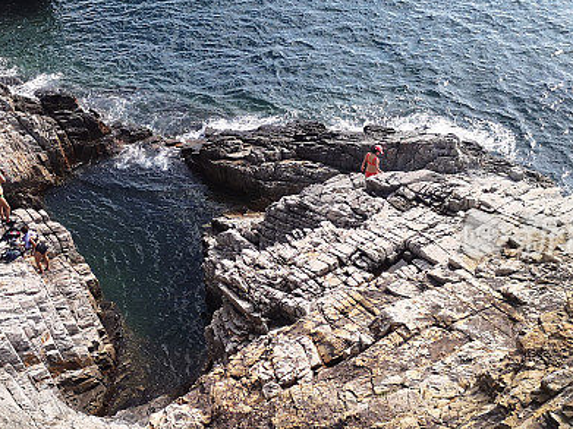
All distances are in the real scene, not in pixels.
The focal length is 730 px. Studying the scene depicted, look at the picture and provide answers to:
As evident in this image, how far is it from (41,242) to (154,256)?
4605 millimetres

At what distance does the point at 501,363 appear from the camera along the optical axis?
17.6 meters

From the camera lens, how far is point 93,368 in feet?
75.8

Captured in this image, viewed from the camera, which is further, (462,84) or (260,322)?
(462,84)

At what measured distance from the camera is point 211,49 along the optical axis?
135 feet

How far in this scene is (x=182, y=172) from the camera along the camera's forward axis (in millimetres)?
33265

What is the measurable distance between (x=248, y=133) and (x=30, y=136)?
32.9ft

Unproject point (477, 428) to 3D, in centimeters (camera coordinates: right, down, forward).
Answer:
(375, 427, 1503)

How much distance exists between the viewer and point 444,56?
40.8 m

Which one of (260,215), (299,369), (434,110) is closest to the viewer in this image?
(299,369)

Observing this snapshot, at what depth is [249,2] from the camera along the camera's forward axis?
44.9 metres

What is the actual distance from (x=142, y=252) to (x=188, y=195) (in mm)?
4104

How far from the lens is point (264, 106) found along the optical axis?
1476 inches

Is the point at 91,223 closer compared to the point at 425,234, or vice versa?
the point at 425,234

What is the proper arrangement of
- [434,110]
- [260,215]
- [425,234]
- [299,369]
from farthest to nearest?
[434,110], [260,215], [425,234], [299,369]

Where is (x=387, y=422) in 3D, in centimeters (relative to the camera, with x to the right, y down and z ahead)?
(220, 461, 1645)

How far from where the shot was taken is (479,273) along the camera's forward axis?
22.2 m

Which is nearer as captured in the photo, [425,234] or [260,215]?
[425,234]

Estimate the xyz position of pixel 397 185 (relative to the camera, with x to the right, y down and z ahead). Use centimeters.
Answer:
(405, -107, 2785)

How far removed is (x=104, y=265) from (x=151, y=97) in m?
12.7

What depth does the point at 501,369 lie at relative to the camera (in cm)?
1697

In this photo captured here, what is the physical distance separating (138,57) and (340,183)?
1713 cm

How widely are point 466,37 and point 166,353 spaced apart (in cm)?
2634
